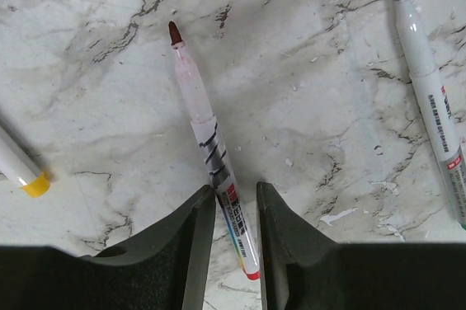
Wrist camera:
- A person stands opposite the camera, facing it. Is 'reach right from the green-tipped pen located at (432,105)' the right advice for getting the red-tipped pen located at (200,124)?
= yes
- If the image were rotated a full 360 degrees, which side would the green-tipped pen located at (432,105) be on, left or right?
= right
